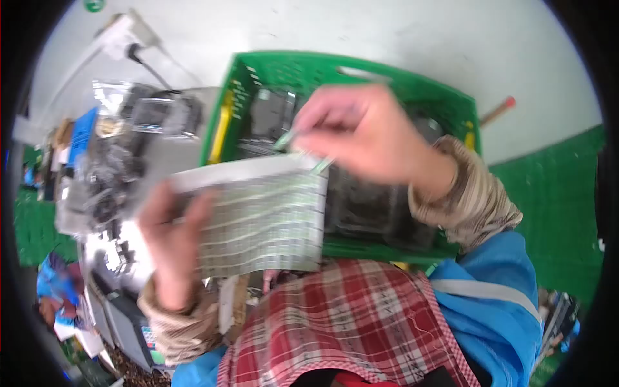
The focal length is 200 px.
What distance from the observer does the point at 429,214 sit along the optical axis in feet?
0.630

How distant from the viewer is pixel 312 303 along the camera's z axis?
227 millimetres

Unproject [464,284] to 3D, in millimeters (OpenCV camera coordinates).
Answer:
(157, 91, 138)

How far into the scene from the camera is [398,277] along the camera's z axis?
210 millimetres

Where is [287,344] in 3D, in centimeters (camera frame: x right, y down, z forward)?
(-2.1, 14.9, 15.3)

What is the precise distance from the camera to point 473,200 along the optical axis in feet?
0.491

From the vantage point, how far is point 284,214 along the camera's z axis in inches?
11.56

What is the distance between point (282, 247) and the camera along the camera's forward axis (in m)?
0.311

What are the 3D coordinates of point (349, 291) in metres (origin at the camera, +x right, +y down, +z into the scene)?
(0.049, 0.117, 0.215)

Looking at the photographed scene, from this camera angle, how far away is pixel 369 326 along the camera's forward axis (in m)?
0.169

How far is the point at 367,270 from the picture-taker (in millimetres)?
249

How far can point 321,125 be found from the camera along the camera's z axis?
0.175 meters
